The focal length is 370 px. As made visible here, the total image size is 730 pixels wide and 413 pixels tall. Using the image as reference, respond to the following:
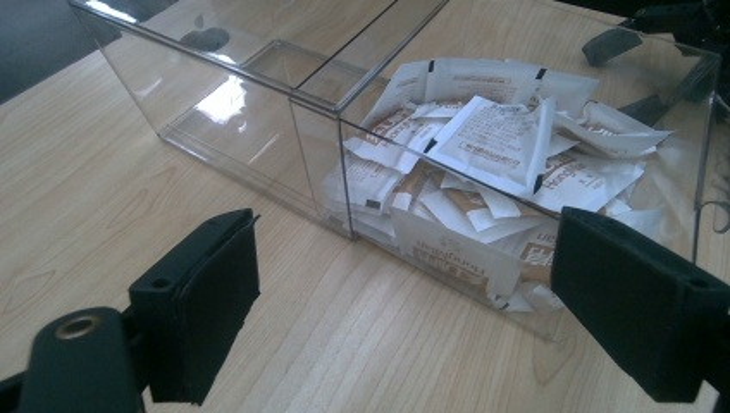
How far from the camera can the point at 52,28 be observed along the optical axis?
1466 millimetres

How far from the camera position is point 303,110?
162 millimetres

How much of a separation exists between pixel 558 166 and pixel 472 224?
6.1 centimetres

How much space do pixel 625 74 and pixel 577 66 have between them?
0.086 ft

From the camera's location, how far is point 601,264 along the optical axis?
81 mm

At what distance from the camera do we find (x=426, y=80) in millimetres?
239

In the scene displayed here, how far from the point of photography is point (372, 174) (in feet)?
0.68

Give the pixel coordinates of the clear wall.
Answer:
(319,147)

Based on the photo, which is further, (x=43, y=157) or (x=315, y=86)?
(x=43, y=157)

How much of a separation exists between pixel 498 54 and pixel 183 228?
0.24 meters

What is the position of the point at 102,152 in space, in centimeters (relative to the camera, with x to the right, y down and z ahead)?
(-20.3, -4.2, 28.8)

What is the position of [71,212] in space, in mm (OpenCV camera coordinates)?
(-202, 5, 255)

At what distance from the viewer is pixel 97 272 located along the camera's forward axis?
23.0 cm

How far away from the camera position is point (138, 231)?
0.808 feet

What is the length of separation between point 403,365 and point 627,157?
162mm

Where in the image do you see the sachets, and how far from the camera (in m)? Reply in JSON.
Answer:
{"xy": [498, 136], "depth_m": 0.189}

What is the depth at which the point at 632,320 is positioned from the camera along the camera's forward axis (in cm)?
7.3

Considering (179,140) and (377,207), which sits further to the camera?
(179,140)

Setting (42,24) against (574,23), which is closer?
(574,23)
